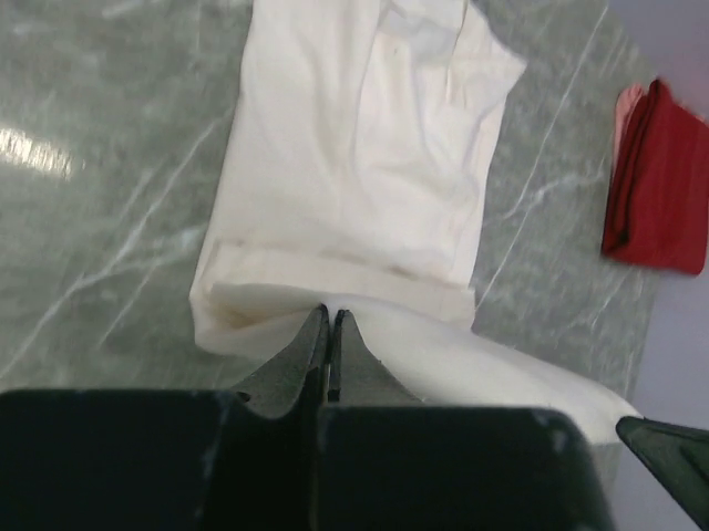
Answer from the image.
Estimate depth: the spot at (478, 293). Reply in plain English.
43.4 centimetres from the camera.
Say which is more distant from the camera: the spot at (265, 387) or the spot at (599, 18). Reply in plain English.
The spot at (599, 18).
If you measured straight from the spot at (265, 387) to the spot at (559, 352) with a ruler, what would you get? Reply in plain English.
53.5 centimetres or so.
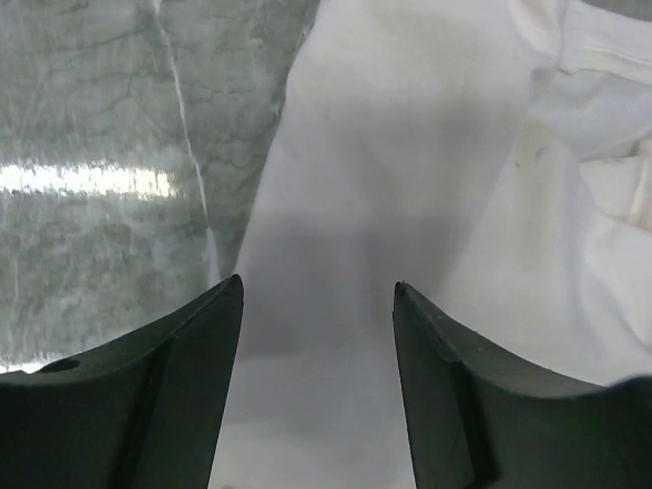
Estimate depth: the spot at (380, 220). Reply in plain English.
17.9 centimetres from the camera.
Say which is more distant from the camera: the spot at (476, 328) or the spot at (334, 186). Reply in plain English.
The spot at (476, 328).
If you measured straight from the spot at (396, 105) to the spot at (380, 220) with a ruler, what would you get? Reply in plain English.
4.7 centimetres or so.
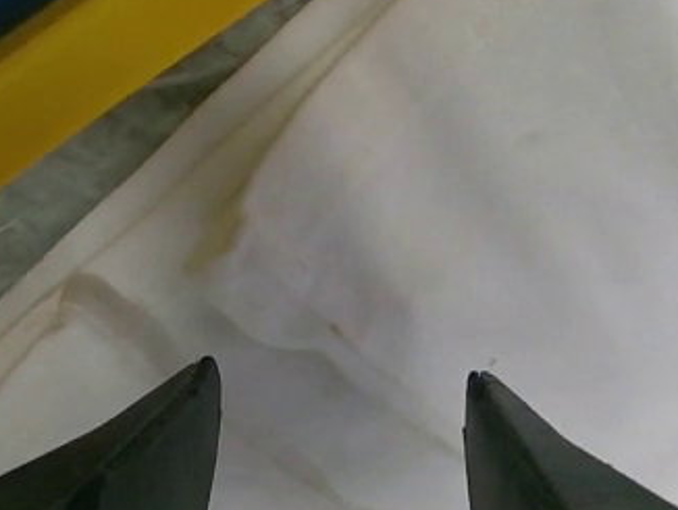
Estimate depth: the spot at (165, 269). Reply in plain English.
18.1 centimetres from the camera.
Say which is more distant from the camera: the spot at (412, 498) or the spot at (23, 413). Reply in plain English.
The spot at (412, 498).
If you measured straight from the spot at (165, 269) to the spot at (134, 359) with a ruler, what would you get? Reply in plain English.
2.3 centimetres or so.
